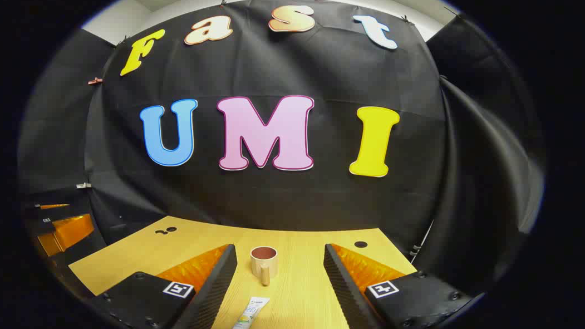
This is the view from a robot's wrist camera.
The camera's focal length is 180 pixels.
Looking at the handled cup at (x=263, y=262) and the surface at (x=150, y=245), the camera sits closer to the handled cup at (x=263, y=262).
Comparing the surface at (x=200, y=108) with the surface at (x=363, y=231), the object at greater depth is the surface at (x=363, y=231).
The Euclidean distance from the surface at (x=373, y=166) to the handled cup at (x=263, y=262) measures 55.7 centimetres.
